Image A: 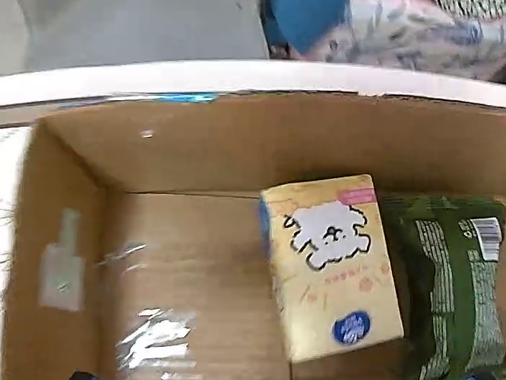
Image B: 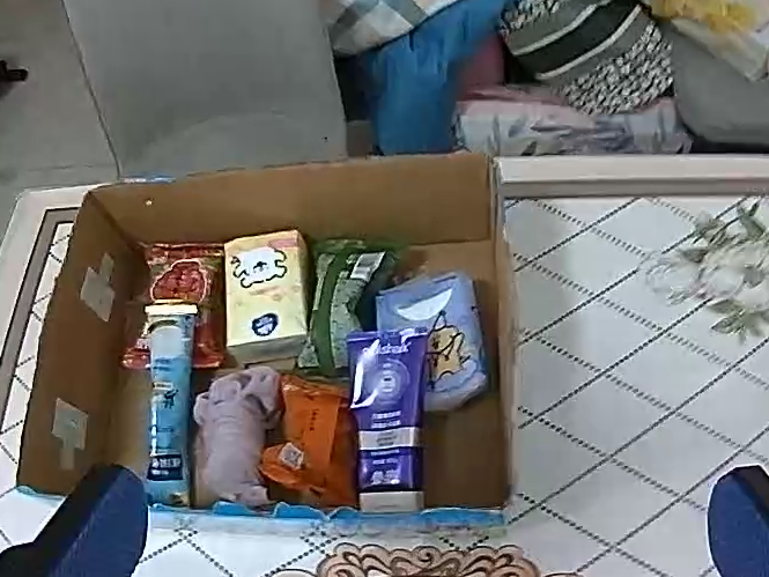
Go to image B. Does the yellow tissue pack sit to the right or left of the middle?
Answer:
left
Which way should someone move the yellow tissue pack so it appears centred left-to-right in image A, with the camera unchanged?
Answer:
left
